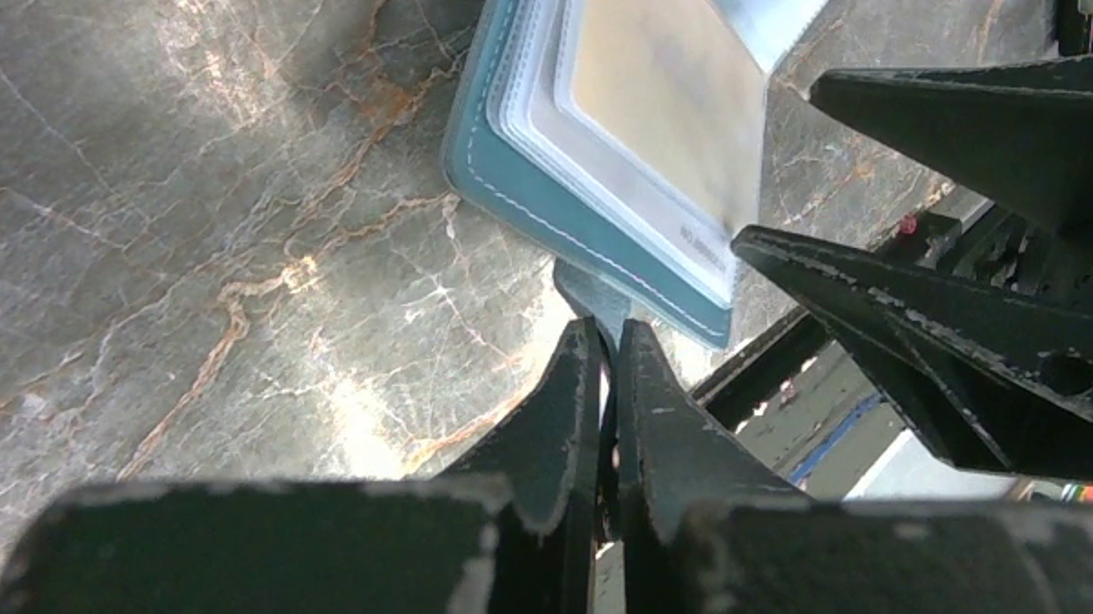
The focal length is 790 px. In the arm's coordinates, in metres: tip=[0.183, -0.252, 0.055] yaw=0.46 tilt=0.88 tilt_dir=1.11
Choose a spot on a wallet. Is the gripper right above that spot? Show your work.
Wallet: pixel (478, 173)
Where the gripper would land: (464, 260)
Error right in the picture: about -0.018 m
Error up in the picture: about 0.033 m
Picture right, in the arm's axes = (cos(yaw), sin(yaw)) = (cos(0.46), sin(0.46)) = (0.896, 0.444)
Picture up, in the arm's axes = (-sin(yaw), cos(yaw)) = (-0.444, 0.896)
Move = error right * picture right + error up * picture up = -0.018 * (0.896, 0.444) + 0.033 * (-0.444, 0.896) = (-0.031, 0.022) m
Goal = tip + move = (0.183, -0.252) + (-0.031, 0.022) = (0.152, -0.230) m
Distance to move = sqrt((-0.031)^2 + 0.022^2) = 0.038 m
Lined up (within 0.02 m)? 0.038 >= 0.02, so no
